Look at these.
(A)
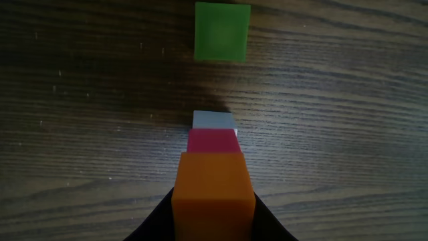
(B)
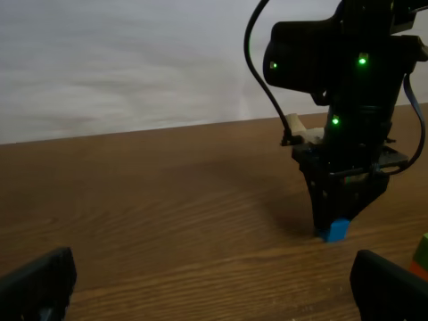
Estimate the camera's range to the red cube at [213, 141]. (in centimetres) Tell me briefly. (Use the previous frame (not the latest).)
Roughly 10.4cm.
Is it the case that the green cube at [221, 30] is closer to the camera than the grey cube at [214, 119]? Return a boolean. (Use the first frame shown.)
true
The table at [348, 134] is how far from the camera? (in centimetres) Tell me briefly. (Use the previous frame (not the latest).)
It's about 15.8cm away.
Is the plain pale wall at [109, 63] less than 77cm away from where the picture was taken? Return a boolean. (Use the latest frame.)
true
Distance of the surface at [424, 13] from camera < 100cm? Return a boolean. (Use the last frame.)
true
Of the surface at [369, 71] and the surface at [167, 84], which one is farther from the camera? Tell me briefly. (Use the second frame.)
It would be the surface at [167, 84].
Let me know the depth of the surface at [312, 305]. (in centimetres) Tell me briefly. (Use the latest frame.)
Around 27.8cm.
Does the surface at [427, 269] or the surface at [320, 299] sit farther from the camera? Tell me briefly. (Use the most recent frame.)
It's the surface at [320, 299].
